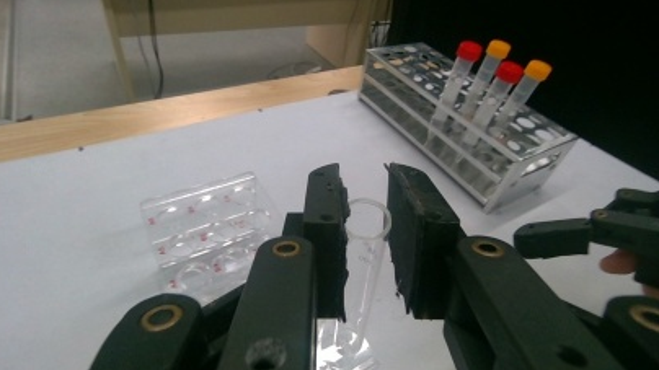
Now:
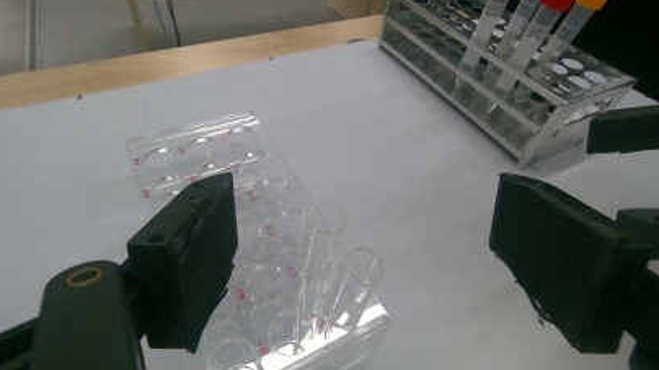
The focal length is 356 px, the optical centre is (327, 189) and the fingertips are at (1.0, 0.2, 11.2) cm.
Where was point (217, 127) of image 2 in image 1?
[221, 187]
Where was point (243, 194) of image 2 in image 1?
[247, 249]
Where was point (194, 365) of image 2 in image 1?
out of view
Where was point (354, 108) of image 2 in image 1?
[338, 158]
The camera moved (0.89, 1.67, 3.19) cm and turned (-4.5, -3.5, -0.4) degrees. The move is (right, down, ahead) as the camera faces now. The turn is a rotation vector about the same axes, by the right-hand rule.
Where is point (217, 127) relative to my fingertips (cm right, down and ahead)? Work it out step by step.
In image 1: (221, 187)
Lens distortion: small
With the camera's turn undone = (221, 187) rotated by (4.5, 3.5, 0.4) degrees = (244, 159)
Disparity in y = 159 - 127 = 32 px
Pixels from centre = 159 - 189 = -30 px
Depth = (focal length * move down - pixels from centre * move ahead) / disparity = (356 * 1.67 - (-30) * 3.19) / 32 = (594.52 - (-95.7)) / 32 = 690.22 / 32 = 21.6 cm
Right of the camera = (x - centre x) * depth / focal length = (217 - 327) * 21.6 / 356 = -6.7 cm
Down from the camera = (y - centre y) * depth / focal length = (127 - 189) * 21.6 / 356 = -3.8 cm
Offset = (right, down, depth) - fingertips = (-6.7, -3.8, 21.6) - (1.0, 0.2, 11.2) = (-7.7, -4.0, 10.4) cm
Between the fingers? no
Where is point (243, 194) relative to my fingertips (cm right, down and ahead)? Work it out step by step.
In image 1: (247, 249)
Lens distortion: small
With the camera's turn undone = (247, 249) rotated by (4.5, 3.5, 0.4) degrees = (270, 220)
Disparity in x = 270 - 243 = 27 px
Pixels from centre = 270 - 327 = -57 px
Depth = (focal length * move right - pixels from centre * move ahead) / disparity = (356 * 0.89 - (-57) * 3.19) / 27 = (316.84 - (-181.83)) / 27 = 498.67 / 27 = 18.5 cm
Right of the camera = (x - centre x) * depth / focal length = (243 - 327) * 18.5 / 356 = -4.4 cm
Down from the camera = (y - centre y) * depth / focal length = (194 - 189) * 18.5 / 356 = 0.3 cm
Offset = (right, down, depth) - fingertips = (-4.4, 0.3, 18.5) - (1.0, 0.2, 11.2) = (-5.4, 0.1, 7.3) cm
Between the fingers? no
